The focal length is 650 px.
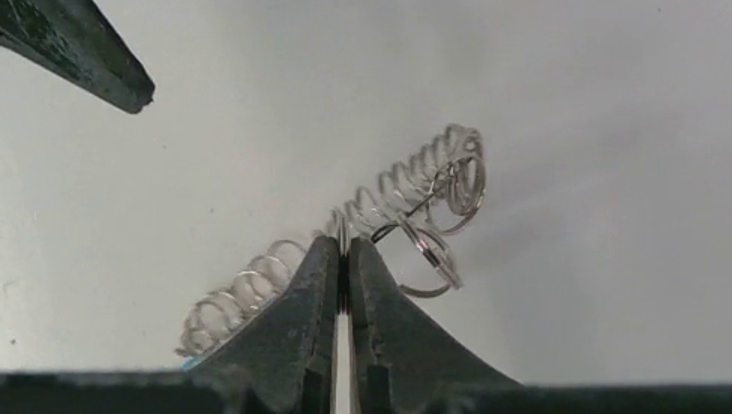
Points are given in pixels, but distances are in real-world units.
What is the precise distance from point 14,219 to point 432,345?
0.859 feet

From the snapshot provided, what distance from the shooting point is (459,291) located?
329 millimetres

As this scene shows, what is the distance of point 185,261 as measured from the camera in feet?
0.990

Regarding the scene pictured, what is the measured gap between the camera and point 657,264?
0.356 metres

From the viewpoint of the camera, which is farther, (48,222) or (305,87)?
(305,87)

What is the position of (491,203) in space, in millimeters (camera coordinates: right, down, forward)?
(65, -2, 338)

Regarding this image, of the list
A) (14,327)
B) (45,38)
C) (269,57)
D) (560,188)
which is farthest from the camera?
(560,188)

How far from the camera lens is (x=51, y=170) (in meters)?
0.292

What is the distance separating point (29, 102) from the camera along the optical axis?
293 mm

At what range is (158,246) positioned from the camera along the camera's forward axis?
300 mm

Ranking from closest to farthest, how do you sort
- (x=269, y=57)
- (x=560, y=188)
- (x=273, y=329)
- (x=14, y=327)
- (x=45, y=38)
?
1. (x=273, y=329)
2. (x=45, y=38)
3. (x=14, y=327)
4. (x=269, y=57)
5. (x=560, y=188)

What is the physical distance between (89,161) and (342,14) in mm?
145

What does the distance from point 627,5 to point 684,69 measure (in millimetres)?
50

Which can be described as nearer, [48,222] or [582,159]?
[48,222]

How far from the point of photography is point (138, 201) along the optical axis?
299 millimetres

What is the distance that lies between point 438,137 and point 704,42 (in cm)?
17.7

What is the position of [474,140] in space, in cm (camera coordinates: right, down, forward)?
(5.7, -3.5, 33.8)

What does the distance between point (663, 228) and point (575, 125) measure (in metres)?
0.076

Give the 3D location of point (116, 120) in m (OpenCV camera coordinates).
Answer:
(-0.118, -0.041, 0.300)

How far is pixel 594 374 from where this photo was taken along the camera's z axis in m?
0.342

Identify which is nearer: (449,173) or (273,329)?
(273,329)

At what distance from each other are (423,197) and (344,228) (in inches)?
1.73

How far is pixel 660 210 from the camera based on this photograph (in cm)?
36.0
